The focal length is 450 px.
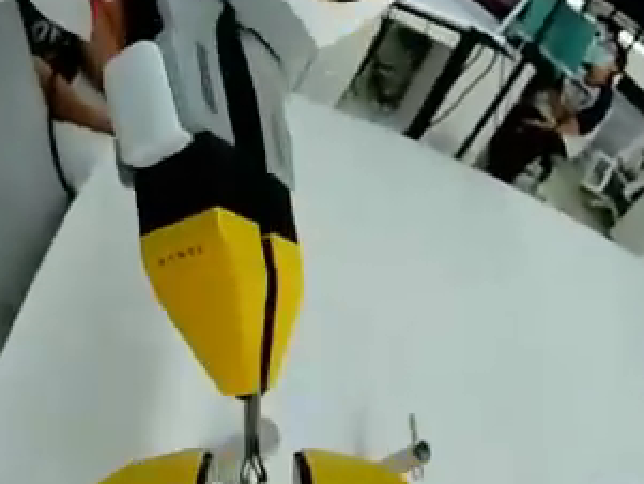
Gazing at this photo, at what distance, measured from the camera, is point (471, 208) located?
1.856ft

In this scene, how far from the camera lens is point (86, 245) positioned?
0.942 feet

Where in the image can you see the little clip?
(253,450)

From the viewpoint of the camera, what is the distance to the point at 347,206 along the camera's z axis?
44.7 cm

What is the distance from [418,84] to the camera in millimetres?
2367

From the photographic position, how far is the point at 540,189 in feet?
8.299

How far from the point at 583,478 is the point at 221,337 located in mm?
417

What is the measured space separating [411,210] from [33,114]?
38.1cm

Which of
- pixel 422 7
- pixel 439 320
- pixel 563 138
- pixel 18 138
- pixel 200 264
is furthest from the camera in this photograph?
pixel 563 138

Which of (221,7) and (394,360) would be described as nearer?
(221,7)

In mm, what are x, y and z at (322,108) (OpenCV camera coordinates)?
(4, -174, 577)

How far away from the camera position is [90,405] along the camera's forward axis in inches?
8.54

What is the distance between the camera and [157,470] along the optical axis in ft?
0.298

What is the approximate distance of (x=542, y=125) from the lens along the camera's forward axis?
219.5cm

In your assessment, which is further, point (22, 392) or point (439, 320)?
point (439, 320)

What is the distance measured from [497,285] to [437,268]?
8.7 cm

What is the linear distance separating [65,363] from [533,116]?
250.7cm

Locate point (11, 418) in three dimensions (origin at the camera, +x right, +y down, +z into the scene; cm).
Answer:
(-16.2, 9.7, 18.8)
